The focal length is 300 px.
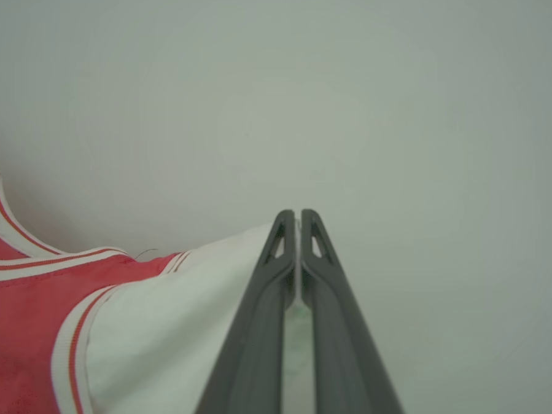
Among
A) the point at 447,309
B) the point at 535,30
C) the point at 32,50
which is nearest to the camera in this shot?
the point at 535,30

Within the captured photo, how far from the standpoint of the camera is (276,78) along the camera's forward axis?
0.250 meters

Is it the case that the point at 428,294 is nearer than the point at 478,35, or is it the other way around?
the point at 478,35

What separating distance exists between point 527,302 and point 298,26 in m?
0.352

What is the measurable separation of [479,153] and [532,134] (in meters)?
0.049

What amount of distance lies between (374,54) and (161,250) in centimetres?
27.2

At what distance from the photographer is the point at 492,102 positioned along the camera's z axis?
0.241 metres

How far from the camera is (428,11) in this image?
0.230m

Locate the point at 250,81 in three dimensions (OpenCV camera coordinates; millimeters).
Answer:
(-22, -105, 251)

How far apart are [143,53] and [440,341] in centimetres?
40.5

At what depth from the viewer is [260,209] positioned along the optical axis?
285 millimetres

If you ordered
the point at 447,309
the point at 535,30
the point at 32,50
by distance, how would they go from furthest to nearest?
1. the point at 447,309
2. the point at 32,50
3. the point at 535,30

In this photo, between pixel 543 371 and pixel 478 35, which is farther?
pixel 543 371

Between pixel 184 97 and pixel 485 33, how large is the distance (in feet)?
0.841

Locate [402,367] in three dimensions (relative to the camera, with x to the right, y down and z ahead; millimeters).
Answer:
(143, 182, 331)

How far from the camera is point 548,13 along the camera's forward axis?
215 mm

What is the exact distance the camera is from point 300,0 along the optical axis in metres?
0.243

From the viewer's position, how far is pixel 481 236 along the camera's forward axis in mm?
272

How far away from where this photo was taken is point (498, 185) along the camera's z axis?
0.842 feet

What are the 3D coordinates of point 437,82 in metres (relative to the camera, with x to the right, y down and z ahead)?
(0.138, -0.106, 0.244)

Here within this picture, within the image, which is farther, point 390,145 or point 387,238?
point 387,238

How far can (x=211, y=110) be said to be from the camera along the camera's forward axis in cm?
26.0

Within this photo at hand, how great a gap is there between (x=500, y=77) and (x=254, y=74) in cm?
20.8
